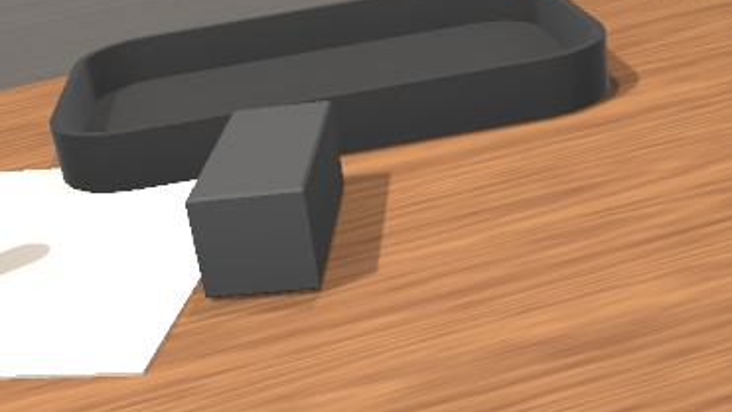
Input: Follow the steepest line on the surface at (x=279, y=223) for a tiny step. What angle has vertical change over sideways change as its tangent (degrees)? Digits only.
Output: 90
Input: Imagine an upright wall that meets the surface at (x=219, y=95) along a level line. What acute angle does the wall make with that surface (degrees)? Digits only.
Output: 90
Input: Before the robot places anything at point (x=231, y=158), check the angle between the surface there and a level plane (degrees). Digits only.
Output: 0
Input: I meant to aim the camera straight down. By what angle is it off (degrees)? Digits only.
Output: 66
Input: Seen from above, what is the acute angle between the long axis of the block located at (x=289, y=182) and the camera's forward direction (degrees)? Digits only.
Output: 8
